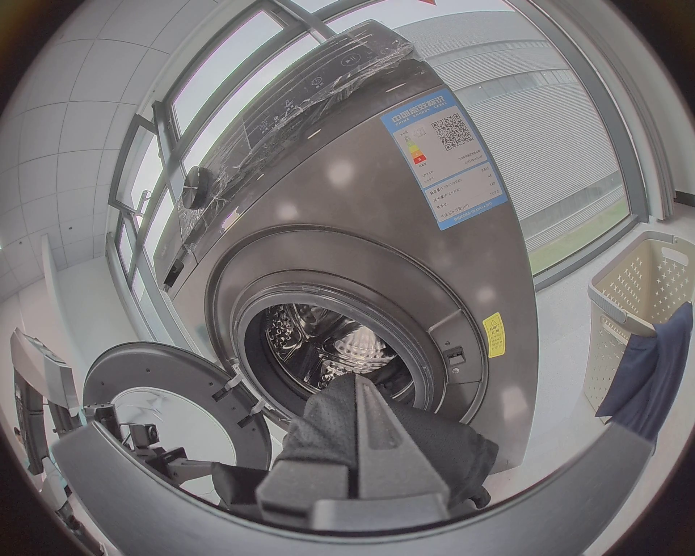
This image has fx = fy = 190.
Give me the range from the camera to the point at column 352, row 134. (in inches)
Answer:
5.4
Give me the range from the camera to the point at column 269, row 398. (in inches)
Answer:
12.5
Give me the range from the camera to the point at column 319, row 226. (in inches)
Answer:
6.9
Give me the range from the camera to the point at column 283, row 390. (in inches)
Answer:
13.5
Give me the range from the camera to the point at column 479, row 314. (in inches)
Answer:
6.1
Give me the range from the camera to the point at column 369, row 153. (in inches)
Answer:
5.4
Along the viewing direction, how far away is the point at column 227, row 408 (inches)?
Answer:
10.9
